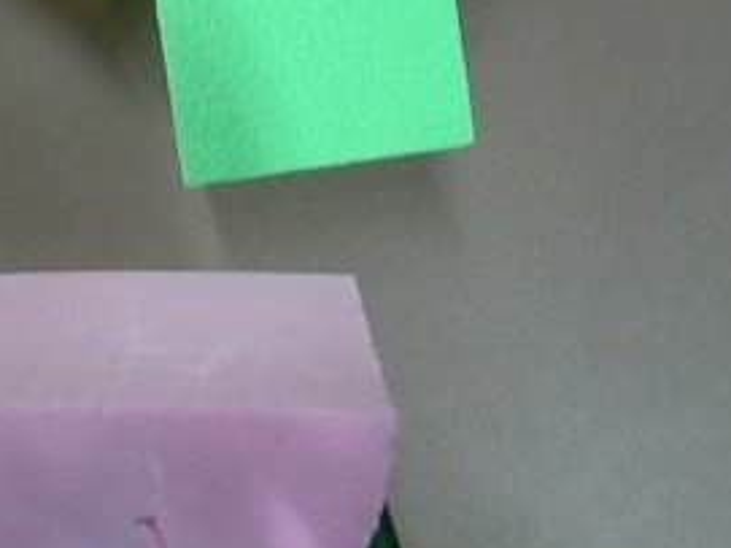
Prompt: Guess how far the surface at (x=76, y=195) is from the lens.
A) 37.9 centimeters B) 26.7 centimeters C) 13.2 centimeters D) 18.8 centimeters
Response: B)

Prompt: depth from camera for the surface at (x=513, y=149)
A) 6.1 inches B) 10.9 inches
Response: B)

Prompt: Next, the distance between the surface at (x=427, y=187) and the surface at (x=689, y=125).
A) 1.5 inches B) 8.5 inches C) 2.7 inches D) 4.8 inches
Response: C)

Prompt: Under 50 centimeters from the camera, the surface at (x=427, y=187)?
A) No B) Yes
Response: B)

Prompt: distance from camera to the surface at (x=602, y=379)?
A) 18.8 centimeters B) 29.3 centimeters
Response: B)

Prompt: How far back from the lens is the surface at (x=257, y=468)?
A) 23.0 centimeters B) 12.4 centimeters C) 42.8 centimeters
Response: B)

